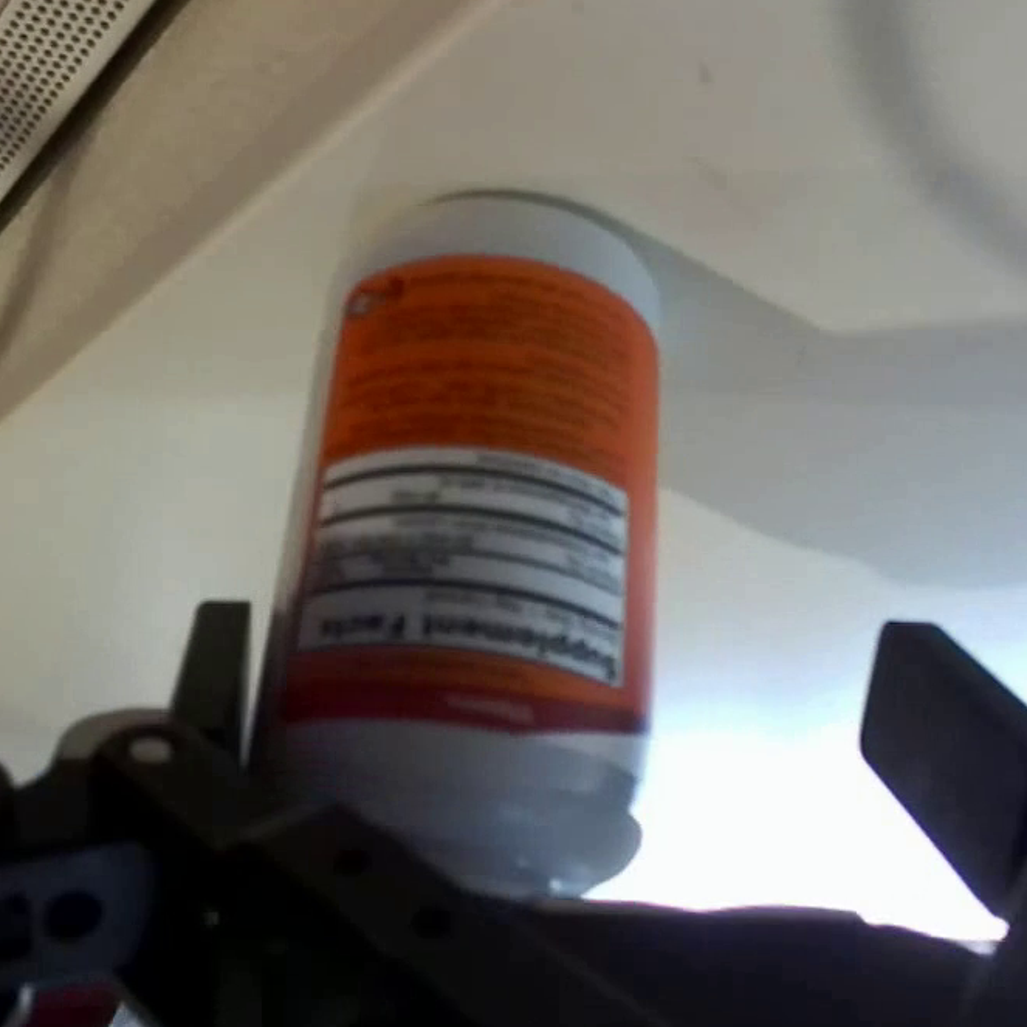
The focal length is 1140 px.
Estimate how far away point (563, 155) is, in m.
0.15
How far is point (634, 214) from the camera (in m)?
0.16
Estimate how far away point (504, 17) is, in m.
0.13
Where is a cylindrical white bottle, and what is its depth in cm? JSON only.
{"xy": [467, 583], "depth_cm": 13.4}
